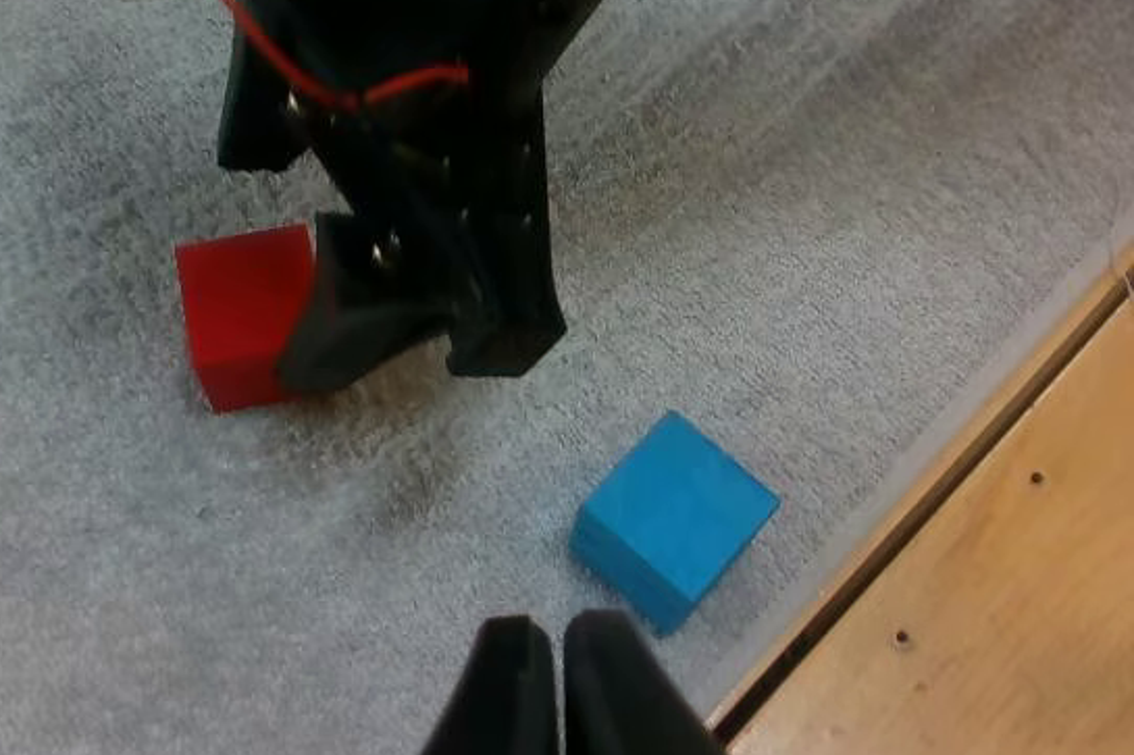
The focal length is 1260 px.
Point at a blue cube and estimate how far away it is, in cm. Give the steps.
Location: (679, 516)
Edge pixels: (610, 472), (725, 571)
Size in the image = sqrt((725 - 610)**2 + (571 - 472)**2) = 152 px
True size ~ 3.9 cm
Depth = focal length * true size / size in the image = 1260 * 3.9 / 152 = 32.3 cm
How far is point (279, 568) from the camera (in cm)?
37.2
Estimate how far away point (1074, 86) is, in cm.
45.6
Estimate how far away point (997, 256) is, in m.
0.425
